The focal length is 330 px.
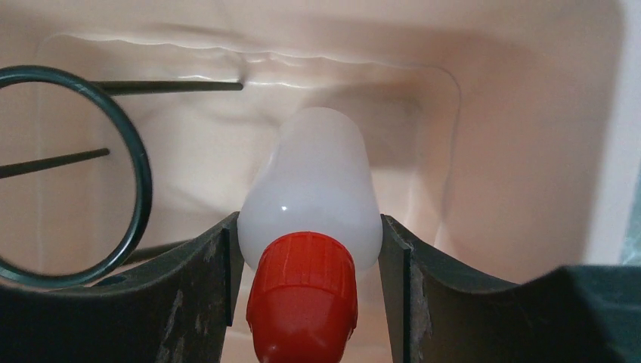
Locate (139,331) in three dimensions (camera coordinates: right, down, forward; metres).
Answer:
(-0.037, 0.030, 0.064)

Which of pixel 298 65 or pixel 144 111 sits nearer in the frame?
pixel 298 65

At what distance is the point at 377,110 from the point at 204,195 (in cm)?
14.0

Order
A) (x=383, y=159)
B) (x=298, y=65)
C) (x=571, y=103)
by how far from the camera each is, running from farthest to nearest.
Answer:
(x=383, y=159), (x=298, y=65), (x=571, y=103)

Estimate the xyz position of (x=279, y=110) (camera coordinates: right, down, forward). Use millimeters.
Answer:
(-33, -49, 230)

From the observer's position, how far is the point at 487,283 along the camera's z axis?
0.222ft

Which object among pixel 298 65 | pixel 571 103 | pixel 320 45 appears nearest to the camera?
pixel 571 103

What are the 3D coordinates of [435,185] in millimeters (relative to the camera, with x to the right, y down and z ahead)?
(76, 4, 229)

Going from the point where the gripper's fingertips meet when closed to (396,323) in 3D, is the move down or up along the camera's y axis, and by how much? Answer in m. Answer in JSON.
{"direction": "down", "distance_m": 0.031}

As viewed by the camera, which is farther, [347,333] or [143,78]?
[143,78]

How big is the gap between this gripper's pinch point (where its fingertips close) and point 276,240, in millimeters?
41

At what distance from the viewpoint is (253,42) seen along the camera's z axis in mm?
185

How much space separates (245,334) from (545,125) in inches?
9.46

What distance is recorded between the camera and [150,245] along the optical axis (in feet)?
0.813

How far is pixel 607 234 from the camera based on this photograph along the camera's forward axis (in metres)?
0.097

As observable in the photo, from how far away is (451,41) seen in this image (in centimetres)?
16.5

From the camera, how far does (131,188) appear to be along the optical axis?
244 mm

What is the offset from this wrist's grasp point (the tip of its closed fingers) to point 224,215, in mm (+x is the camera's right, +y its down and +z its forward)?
(-70, 8, 93)

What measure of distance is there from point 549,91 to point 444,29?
59 mm

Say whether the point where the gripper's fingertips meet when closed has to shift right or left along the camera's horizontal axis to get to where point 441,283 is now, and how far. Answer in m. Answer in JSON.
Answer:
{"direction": "right", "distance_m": 0.030}

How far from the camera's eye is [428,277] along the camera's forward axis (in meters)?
0.076

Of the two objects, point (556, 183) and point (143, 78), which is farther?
point (143, 78)

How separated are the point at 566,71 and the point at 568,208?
1.82 inches

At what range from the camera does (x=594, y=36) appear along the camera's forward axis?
0.327 ft

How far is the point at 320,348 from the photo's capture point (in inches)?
3.24

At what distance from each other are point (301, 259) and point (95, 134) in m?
0.225

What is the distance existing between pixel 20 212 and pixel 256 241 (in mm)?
172
